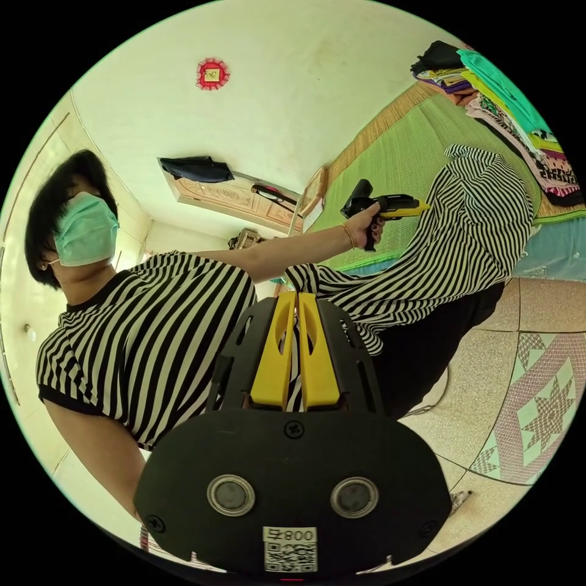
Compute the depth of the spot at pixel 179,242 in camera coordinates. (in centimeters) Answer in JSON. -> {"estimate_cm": 330}
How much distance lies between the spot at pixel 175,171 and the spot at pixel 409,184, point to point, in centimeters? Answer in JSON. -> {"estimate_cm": 227}
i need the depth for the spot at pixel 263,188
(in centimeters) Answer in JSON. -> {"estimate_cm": 179}
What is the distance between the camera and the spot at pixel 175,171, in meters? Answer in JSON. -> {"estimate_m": 1.35}
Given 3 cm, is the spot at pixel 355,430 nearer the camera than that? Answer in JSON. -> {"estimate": false}
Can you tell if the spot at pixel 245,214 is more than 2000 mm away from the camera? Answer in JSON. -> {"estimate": true}
